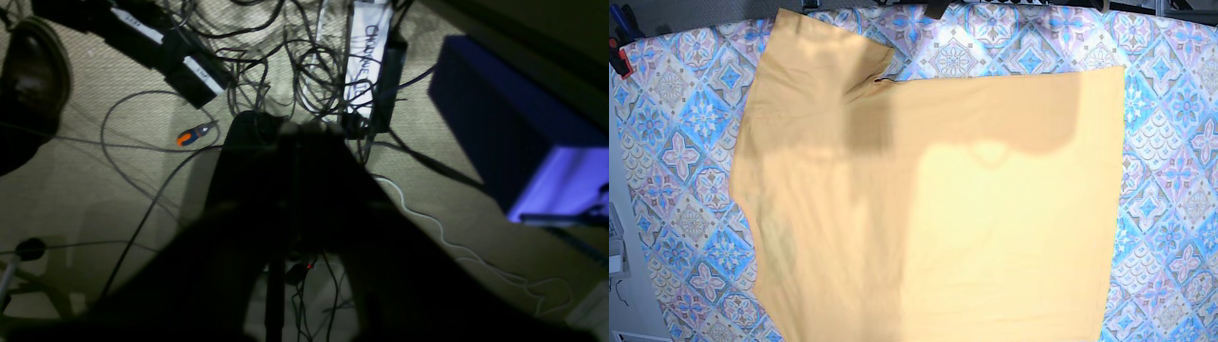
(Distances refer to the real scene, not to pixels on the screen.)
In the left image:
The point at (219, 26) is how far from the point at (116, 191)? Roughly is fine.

49 cm

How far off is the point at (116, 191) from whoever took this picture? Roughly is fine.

76 cm

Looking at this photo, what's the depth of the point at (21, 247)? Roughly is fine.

90 cm

